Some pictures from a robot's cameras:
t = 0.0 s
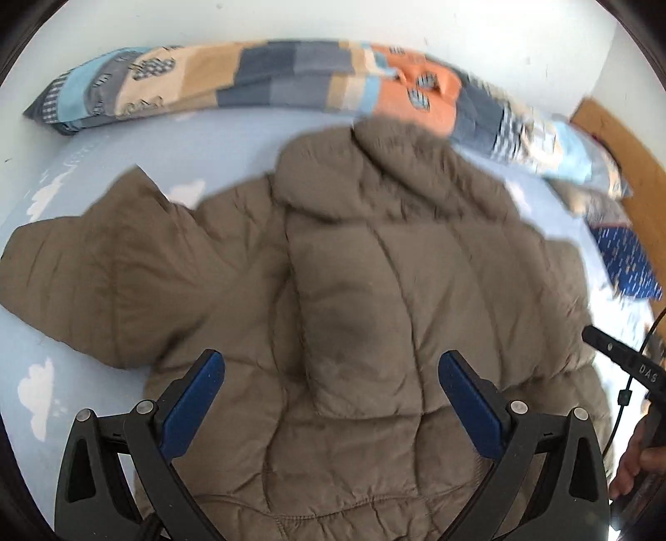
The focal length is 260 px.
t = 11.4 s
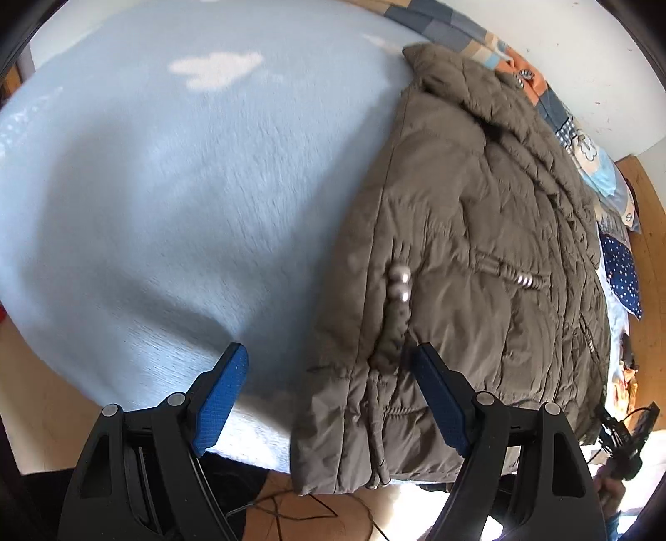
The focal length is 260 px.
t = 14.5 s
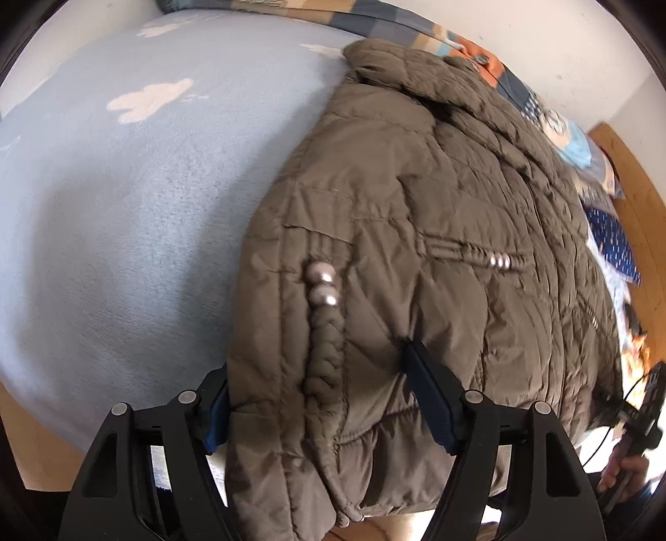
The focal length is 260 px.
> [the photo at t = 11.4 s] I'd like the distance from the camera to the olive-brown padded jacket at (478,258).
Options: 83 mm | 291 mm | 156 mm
156 mm
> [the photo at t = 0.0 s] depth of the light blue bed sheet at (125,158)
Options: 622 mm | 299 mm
299 mm
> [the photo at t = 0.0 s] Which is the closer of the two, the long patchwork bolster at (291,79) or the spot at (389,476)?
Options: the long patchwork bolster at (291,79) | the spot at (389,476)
the spot at (389,476)
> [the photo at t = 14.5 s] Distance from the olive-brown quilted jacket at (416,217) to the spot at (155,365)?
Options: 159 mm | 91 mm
159 mm
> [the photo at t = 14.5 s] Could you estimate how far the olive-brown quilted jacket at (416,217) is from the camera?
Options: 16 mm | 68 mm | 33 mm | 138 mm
138 mm
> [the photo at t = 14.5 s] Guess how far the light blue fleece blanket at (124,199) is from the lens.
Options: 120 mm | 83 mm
120 mm
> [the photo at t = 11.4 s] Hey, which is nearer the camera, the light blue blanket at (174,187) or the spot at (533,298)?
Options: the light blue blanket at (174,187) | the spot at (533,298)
the light blue blanket at (174,187)
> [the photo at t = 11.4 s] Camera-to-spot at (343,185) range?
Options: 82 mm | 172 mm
172 mm
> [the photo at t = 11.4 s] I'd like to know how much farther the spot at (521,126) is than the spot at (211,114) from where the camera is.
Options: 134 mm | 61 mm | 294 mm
61 mm
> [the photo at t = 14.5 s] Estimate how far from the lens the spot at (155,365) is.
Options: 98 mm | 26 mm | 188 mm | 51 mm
98 mm
